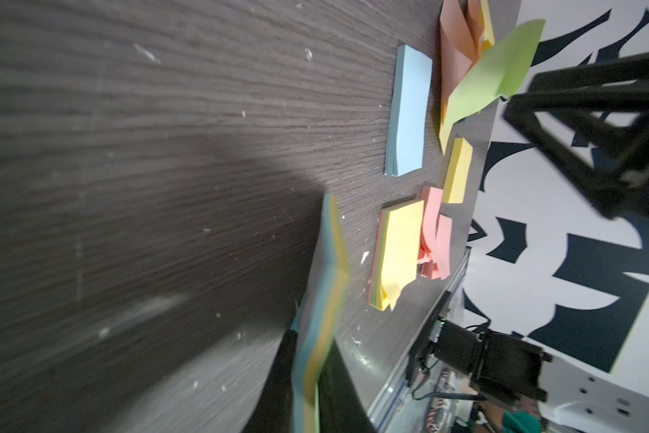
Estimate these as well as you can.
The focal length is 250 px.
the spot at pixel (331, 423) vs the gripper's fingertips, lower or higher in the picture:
Lower
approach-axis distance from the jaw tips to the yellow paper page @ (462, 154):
24.0 centimeters
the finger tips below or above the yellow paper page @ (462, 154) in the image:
Below
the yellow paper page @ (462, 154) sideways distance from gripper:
Right: 19.9 centimeters
